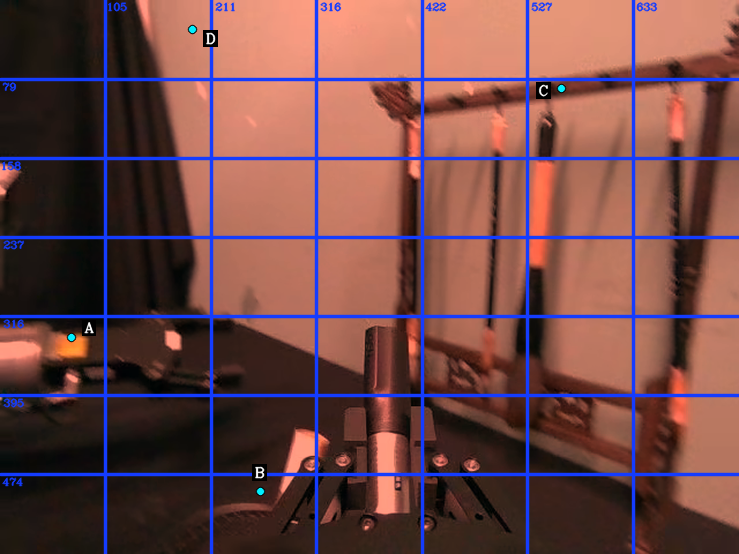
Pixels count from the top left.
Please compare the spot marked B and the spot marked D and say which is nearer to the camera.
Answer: spot marked B
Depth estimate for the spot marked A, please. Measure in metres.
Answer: 0.369
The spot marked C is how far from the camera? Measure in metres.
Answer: 0.335
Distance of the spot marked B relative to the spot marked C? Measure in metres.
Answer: 0.411
